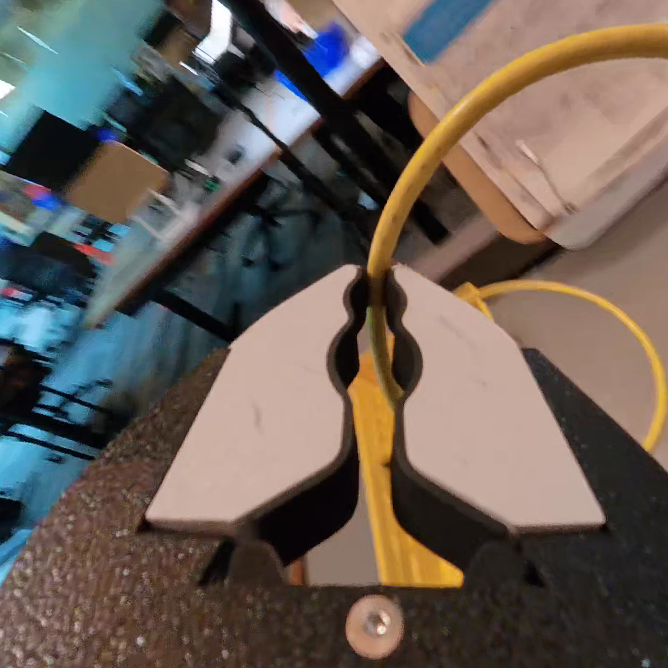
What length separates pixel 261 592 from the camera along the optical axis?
0.182 ft

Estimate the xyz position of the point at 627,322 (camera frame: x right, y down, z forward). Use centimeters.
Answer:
(32.7, -1.4, 47.5)

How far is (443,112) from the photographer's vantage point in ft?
1.660

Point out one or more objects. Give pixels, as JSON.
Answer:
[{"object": "yellow ethernet cord", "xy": [573, 58]}]

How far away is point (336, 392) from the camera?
8.4 cm

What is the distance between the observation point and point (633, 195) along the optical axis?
0.572m

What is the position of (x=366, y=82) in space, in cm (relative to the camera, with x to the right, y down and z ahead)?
(14.1, -96.0, 169.0)

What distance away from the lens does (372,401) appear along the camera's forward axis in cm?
62.6

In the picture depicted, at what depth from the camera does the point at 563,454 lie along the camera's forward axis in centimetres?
7.0

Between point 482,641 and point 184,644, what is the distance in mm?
31

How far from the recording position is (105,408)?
3.472m

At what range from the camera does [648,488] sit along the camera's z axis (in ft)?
0.210
